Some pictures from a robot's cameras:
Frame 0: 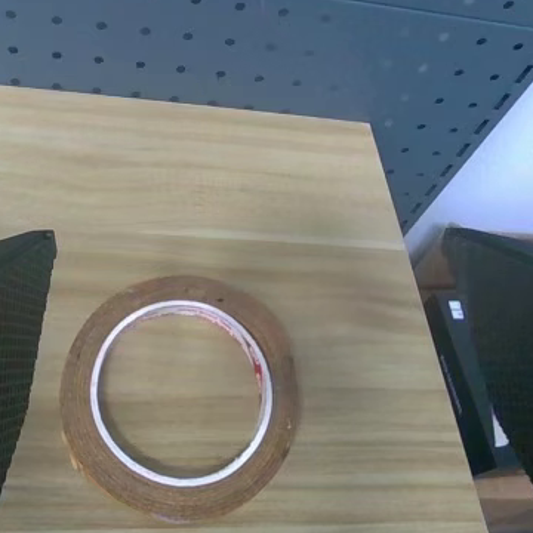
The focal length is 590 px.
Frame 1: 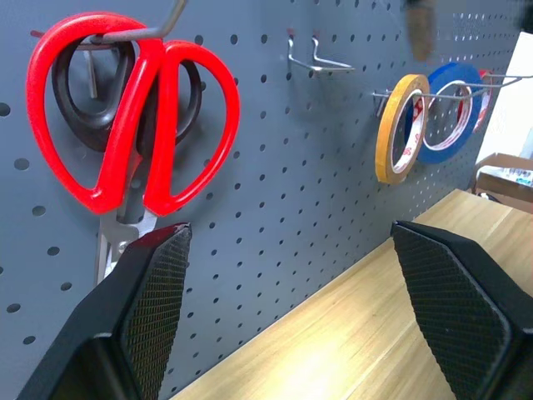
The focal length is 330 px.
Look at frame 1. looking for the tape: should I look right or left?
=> Right
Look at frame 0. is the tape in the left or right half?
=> Left
